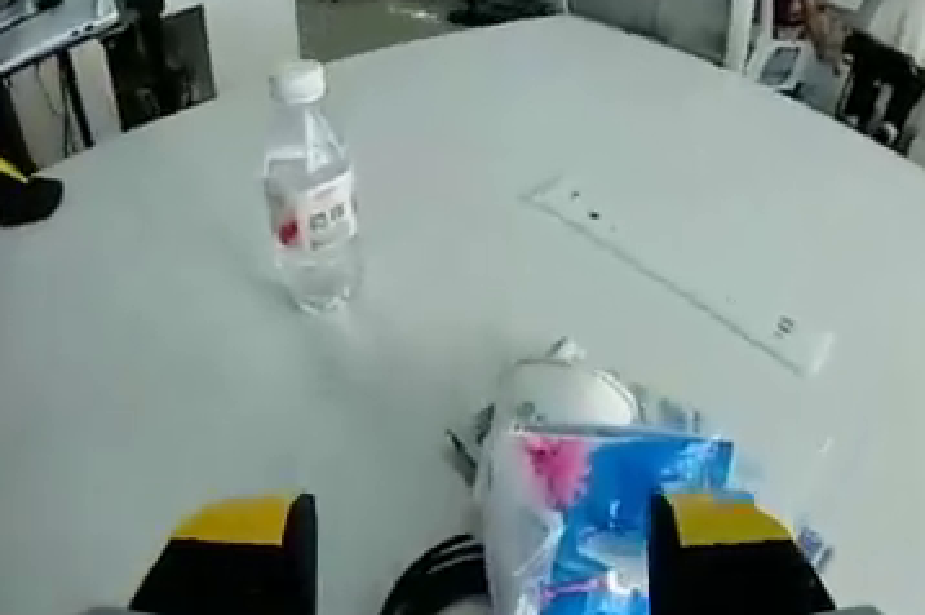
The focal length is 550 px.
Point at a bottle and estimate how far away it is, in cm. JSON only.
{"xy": [306, 161], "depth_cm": 31.7}
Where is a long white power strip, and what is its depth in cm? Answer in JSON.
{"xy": [587, 208], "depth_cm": 51.4}
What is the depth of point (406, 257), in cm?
44.9
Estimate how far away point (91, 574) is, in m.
0.219
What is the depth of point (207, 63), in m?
1.894
